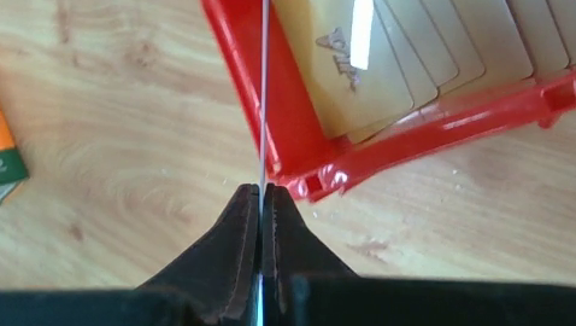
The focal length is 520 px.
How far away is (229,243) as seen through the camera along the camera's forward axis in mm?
99

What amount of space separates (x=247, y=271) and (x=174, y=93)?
26.6 cm

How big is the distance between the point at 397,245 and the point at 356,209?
2.8 cm

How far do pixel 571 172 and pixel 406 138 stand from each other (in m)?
0.090

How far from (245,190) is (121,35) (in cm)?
25.5

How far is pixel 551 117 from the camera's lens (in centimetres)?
15.7

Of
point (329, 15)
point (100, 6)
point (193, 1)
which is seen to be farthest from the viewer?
point (100, 6)

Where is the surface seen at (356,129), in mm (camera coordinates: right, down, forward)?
(34, -17, 264)

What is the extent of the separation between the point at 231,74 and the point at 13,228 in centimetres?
34.1

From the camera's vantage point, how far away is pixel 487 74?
225 mm

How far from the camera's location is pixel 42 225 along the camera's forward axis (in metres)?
0.449

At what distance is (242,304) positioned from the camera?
6.9 cm

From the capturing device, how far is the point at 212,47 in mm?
310

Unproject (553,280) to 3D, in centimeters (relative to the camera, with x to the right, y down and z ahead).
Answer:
(11.7, 5.1, 23.6)

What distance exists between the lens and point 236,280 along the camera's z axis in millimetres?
81

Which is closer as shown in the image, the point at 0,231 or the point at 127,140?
the point at 127,140

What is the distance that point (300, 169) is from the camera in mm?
248

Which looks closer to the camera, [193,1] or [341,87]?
[341,87]

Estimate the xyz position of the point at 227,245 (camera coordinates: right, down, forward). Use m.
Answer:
(-0.012, 0.015, 0.097)

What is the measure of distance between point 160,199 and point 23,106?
0.172m

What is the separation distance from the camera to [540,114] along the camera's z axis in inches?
6.13

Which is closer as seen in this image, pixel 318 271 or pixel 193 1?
pixel 318 271

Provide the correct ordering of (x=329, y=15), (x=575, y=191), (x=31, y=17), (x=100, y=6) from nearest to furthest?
1. (x=575, y=191)
2. (x=329, y=15)
3. (x=100, y=6)
4. (x=31, y=17)
